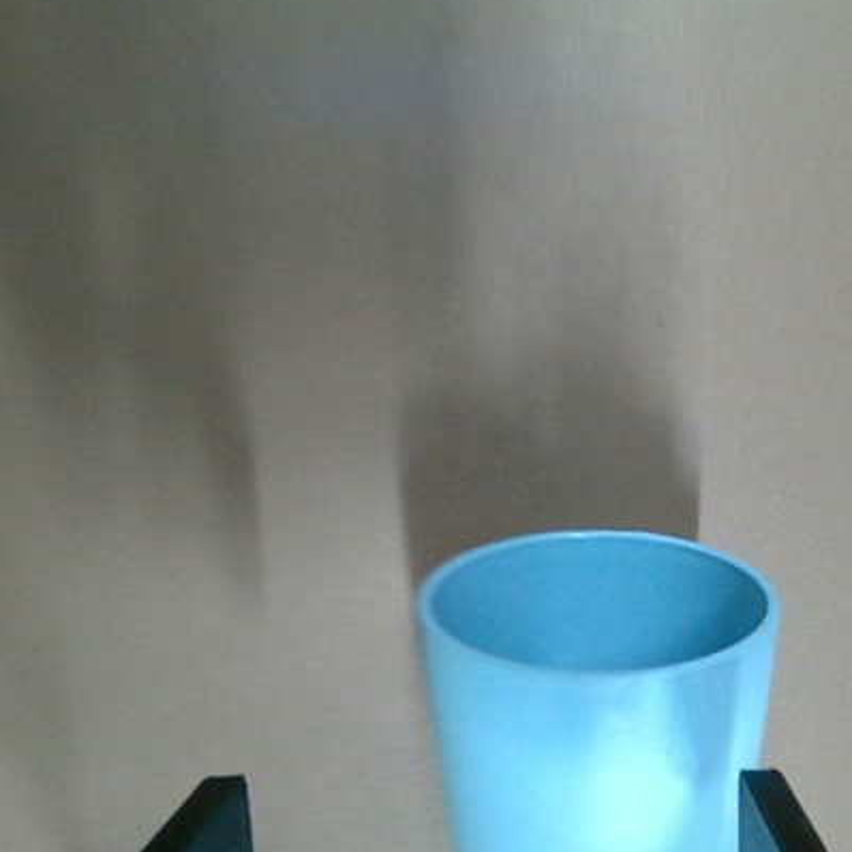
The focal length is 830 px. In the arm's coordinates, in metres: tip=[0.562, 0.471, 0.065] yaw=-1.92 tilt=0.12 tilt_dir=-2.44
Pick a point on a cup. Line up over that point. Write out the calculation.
Cup: at (572, 771)
Where the gripper would land: (496, 786)
Offset right in the image ≈ 0.013 m
Offset up in the image ≈ 0.008 m
Image right, in the arm's axes = (cos(yaw), sin(yaw)) = (cos(-1.92), sin(-1.92)) = (-0.342, -0.940)
Image up, in the arm's axes = (-sin(yaw), cos(yaw)) = (0.940, -0.342)
Move = offset right * image right + offset up * image up = 0.013 * (-0.342, -0.940) + 0.008 * (0.940, -0.342) = (0.003, -0.015) m
Goal = tip + move = (0.562, 0.471) + (0.003, -0.015) = (0.565, 0.456) m
Length of the move = sqrt(0.003^2 + (-0.015)^2) = 0.015 m
Lined up before moving (within 0.02 m)? 0.015 < 0.02, so yes
